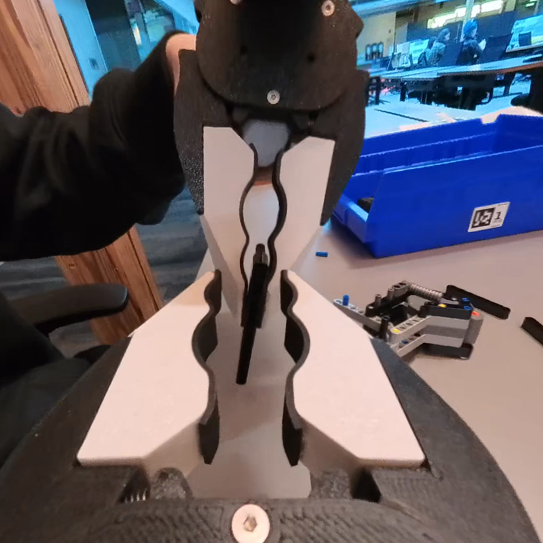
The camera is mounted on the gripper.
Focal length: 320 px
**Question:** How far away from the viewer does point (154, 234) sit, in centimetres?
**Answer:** 267.6 cm

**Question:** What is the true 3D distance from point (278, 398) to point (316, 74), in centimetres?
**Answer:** 19.8 cm

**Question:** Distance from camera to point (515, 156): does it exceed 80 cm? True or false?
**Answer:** false

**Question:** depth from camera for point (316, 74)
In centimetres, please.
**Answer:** 15.7 cm

